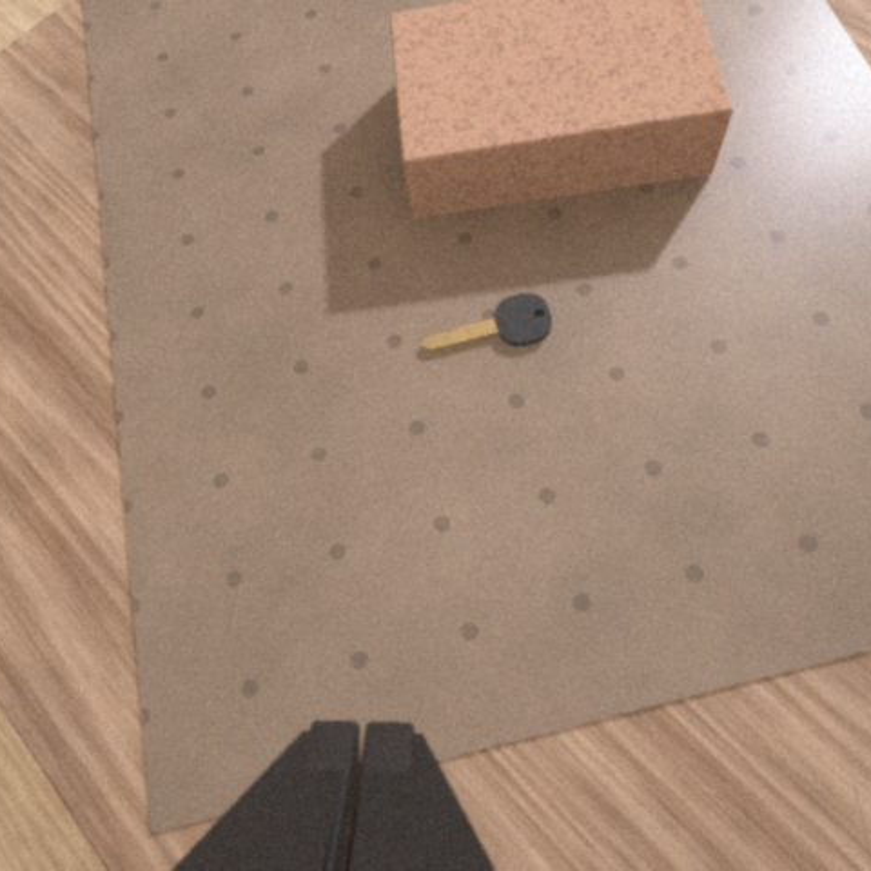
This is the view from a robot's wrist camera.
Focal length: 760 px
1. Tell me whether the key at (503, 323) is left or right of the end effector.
Right for the key at (503, 323).
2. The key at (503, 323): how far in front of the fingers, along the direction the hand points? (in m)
Approximately 0.217 m.
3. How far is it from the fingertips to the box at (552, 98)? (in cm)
27.3 cm in a straight line.
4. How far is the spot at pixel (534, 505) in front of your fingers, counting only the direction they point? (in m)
Looks like 0.173 m.
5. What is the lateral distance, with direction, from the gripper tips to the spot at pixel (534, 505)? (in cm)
It comes to 4.6 cm to the right.
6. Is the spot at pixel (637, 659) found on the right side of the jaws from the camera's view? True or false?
True
